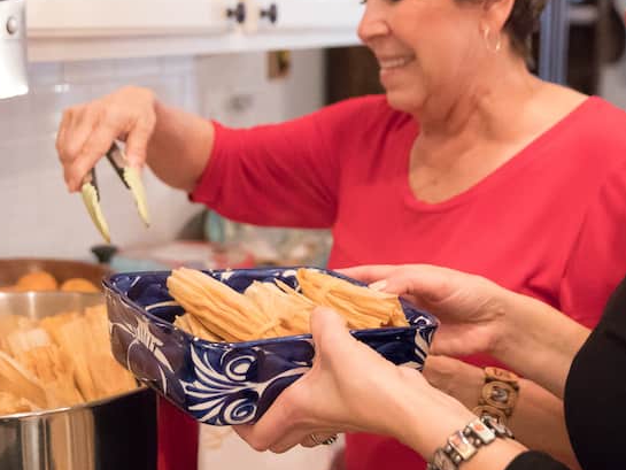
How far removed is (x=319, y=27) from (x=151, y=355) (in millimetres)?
1345

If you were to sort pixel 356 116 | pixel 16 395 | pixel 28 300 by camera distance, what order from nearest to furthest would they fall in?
pixel 16 395
pixel 28 300
pixel 356 116

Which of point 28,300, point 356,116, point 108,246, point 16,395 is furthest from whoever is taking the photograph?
point 108,246

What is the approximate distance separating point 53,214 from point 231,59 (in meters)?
0.72

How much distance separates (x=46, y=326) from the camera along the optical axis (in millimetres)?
1043

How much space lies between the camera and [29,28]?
4.14ft

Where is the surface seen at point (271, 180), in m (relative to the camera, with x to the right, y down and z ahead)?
(-0.07, -0.09, 1.54)

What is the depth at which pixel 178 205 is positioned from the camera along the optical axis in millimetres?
2271

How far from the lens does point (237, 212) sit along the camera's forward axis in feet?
5.13

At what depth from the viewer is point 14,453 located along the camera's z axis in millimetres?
791

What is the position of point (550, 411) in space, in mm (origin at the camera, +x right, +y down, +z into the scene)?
(258, 191, 1092)

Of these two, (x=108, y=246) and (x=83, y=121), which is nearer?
(x=83, y=121)

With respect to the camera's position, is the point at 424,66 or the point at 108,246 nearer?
the point at 424,66

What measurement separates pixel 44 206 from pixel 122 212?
28cm

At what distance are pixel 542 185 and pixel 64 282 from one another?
69cm

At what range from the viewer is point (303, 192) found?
155 centimetres

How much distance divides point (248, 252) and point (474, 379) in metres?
1.08

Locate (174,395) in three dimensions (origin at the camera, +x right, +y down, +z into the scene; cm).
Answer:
(-11, 12, 77)

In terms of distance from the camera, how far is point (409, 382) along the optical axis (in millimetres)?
774

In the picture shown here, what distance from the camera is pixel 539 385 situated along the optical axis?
1089 mm

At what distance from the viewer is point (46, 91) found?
1.80m

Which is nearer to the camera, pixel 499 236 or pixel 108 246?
pixel 499 236

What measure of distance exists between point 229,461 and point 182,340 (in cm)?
73
